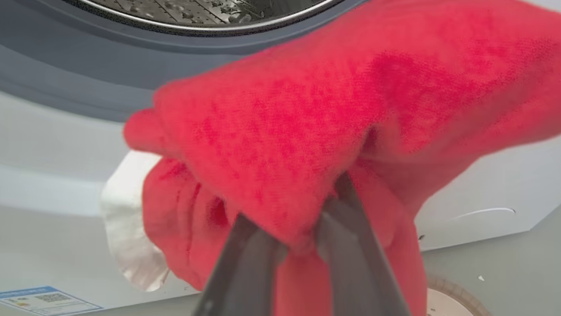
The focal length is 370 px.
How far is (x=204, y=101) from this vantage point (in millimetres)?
83

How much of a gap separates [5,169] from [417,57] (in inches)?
10.61

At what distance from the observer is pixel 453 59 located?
0.232 feet

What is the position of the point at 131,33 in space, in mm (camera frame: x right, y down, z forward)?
(-103, -86, 261)

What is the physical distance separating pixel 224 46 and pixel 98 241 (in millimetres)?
183

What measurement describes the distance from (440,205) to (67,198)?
30.1cm

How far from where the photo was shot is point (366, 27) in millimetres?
79

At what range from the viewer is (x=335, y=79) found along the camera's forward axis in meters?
0.074

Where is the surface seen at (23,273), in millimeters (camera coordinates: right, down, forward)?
(-225, 101, 346)

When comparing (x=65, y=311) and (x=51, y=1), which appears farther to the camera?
(x=65, y=311)

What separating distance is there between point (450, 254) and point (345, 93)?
1.580 feet

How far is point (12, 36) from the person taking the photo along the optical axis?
19.1 cm

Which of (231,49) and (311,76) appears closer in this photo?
(311,76)

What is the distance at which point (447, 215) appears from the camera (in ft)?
1.182

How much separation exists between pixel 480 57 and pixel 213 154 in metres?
0.059

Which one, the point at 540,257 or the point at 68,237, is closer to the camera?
the point at 68,237

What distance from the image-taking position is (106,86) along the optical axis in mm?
209

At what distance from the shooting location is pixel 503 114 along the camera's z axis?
0.259ft

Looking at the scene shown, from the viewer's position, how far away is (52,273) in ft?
1.167

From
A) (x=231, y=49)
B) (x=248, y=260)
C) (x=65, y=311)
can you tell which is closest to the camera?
(x=248, y=260)

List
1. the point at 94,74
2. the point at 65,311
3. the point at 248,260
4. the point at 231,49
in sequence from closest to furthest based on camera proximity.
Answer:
the point at 248,260 → the point at 94,74 → the point at 231,49 → the point at 65,311

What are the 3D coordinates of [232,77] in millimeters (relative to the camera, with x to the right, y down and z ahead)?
(-11, -18, 84)

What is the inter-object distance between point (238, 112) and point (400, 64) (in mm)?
35
